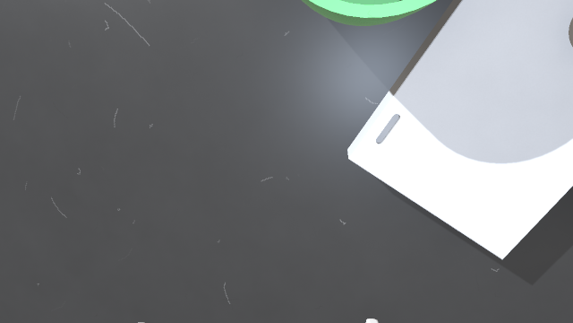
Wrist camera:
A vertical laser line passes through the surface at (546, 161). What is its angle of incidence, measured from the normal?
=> approximately 0 degrees
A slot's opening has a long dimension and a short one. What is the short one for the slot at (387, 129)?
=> approximately 0.4 centimeters
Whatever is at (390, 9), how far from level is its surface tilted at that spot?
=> approximately 0 degrees
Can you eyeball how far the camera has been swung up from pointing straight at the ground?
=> approximately 16 degrees
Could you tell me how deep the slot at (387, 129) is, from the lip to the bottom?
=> approximately 0.5 centimeters
